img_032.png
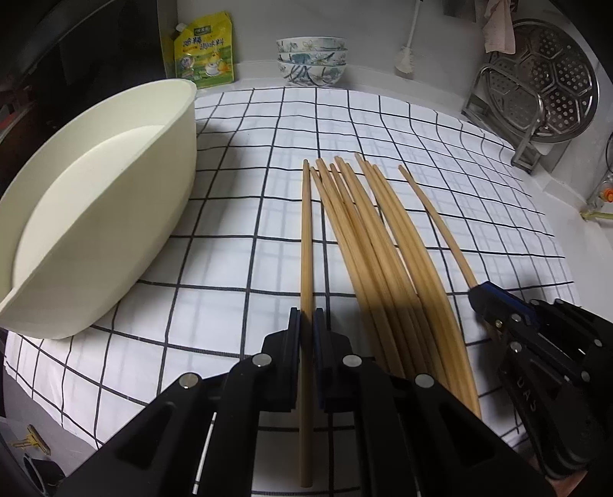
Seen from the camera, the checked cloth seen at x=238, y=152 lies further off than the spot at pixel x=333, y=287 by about 70mm.
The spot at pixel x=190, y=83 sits 140mm from the camera.
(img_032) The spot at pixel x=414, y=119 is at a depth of 282mm.
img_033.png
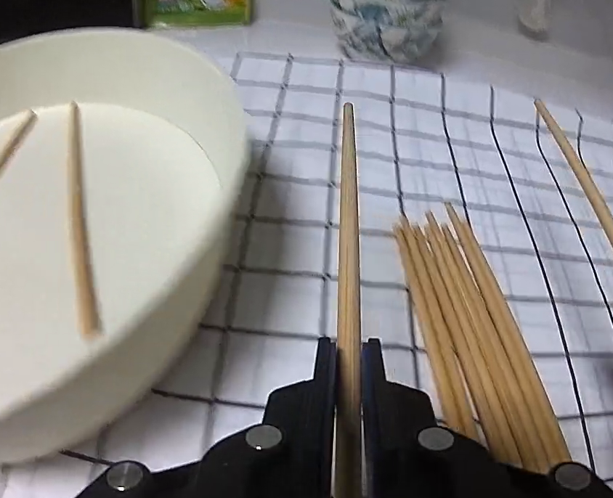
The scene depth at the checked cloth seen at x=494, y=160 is 338mm.
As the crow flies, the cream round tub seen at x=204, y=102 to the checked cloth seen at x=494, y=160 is 234mm.
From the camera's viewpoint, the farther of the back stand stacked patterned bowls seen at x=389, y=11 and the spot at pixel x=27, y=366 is the back stand stacked patterned bowls seen at x=389, y=11.
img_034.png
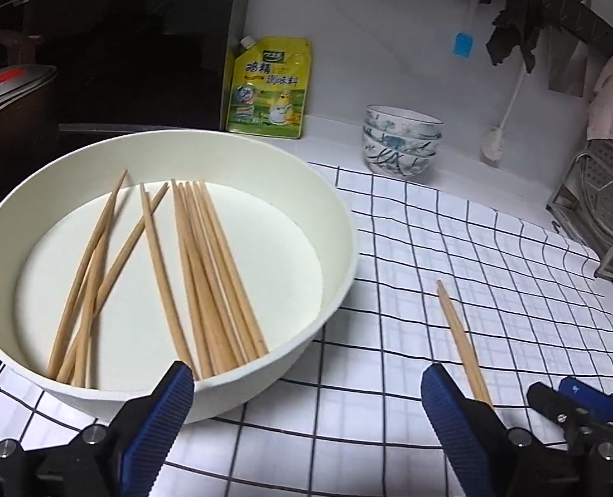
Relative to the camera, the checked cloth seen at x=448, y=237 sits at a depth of 410mm.
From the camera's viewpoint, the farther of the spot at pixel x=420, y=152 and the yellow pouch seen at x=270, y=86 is the yellow pouch seen at x=270, y=86.
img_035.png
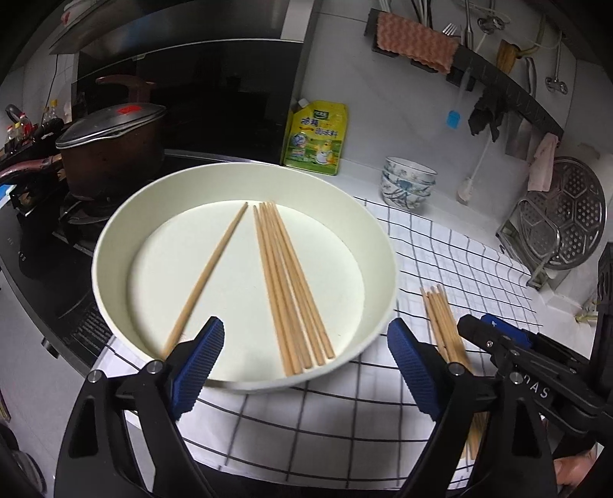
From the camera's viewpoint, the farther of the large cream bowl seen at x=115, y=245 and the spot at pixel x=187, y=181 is the spot at pixel x=187, y=181.
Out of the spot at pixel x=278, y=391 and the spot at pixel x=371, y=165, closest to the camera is the spot at pixel x=278, y=391.
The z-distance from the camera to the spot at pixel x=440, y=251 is 393mm.
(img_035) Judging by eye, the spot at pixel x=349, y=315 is 225mm from the camera.
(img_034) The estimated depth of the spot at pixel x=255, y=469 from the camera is 169mm.
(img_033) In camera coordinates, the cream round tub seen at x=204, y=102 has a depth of 248mm.
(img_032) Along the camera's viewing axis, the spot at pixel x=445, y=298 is 137mm out.
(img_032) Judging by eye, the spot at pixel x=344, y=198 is 180mm from the camera.
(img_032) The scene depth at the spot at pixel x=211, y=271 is 141mm.
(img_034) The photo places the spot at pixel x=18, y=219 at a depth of 215mm.
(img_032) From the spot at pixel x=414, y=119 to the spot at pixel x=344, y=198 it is 232mm.
